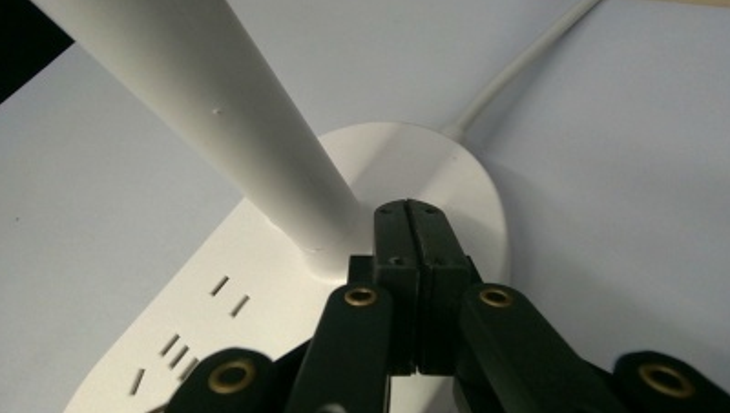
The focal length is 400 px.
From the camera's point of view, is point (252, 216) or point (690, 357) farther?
point (252, 216)

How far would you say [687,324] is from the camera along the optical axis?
0.113 m

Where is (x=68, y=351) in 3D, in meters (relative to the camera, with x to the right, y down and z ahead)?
(-0.140, 0.069, 0.186)

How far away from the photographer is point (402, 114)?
191 millimetres

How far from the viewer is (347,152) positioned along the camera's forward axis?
0.148 meters

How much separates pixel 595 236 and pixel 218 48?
0.129 metres

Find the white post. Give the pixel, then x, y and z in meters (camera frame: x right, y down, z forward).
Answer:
[207,101], at (-0.027, -0.018, 0.067)

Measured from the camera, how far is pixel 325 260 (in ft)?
0.363

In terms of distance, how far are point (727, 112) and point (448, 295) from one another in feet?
0.459

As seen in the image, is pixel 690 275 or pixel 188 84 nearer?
pixel 188 84

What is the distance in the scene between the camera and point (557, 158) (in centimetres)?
15.3

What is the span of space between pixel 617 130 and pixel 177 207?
8.18 inches

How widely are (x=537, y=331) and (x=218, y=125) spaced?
64mm

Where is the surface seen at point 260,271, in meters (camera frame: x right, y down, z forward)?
(-0.035, 0.022, 0.134)

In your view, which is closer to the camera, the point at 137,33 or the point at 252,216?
the point at 137,33

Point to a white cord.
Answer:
(526,61)

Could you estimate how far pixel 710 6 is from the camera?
0.163 meters

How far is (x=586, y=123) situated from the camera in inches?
6.14

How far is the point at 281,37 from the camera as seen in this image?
26.2 cm
